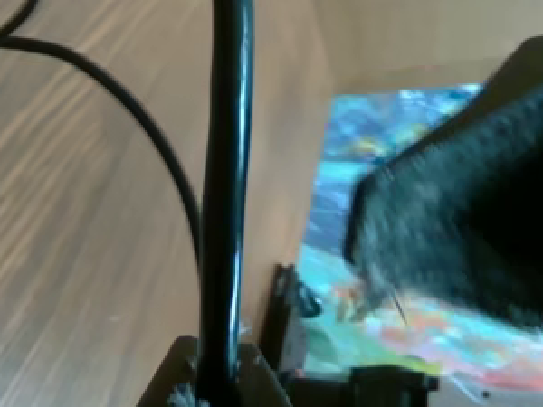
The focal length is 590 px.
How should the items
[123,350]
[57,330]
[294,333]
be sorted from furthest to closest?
[294,333] > [123,350] > [57,330]

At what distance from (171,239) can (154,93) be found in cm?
10.9

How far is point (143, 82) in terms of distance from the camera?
405mm

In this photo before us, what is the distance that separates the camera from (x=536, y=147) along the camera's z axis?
0.112m

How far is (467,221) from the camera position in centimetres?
10.5

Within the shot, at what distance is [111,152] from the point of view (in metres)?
0.367

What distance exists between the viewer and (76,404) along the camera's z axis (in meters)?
0.331

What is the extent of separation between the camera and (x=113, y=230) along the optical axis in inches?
14.50

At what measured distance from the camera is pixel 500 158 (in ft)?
0.345

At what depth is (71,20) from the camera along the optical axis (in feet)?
1.088

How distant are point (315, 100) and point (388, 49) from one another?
15.5cm

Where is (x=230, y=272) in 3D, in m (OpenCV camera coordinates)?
(-0.006, 0.010, 0.084)

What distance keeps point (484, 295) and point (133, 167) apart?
308 millimetres

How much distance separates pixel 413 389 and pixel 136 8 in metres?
0.366

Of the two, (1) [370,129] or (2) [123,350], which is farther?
(1) [370,129]

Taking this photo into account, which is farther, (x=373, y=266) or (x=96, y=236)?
(x=96, y=236)

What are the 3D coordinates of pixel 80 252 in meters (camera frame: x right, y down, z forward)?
(-0.111, 0.028, 0.336)

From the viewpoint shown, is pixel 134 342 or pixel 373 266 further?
pixel 134 342

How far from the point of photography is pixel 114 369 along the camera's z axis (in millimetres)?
366

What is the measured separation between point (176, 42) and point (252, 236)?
220 millimetres

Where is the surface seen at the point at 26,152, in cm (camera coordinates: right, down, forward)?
(-12.7, -2.6, 29.5)

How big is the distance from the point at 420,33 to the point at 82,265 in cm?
69.6

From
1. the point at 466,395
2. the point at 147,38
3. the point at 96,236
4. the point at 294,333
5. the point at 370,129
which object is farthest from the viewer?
the point at 370,129
